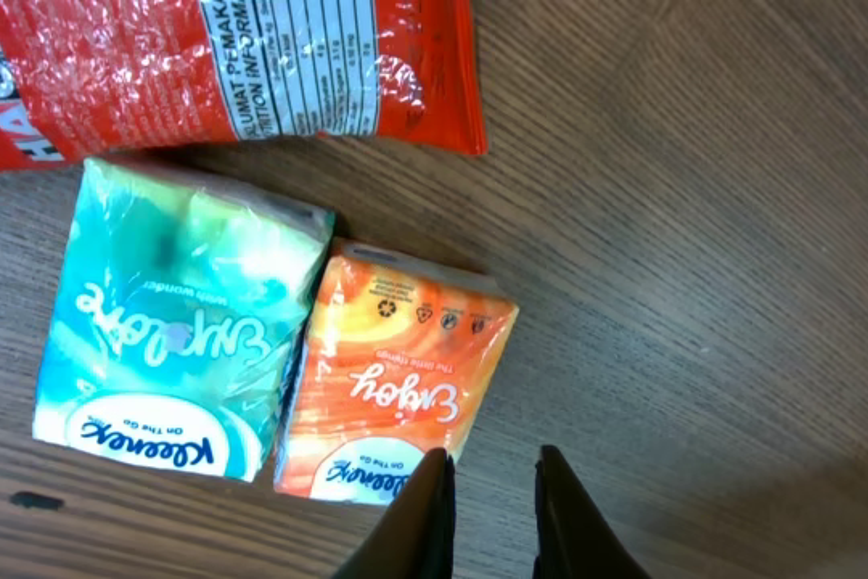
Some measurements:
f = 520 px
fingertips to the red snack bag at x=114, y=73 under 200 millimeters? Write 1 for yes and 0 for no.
1
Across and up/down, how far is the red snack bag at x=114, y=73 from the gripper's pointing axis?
left by 70 millimeters, up by 66 millimeters
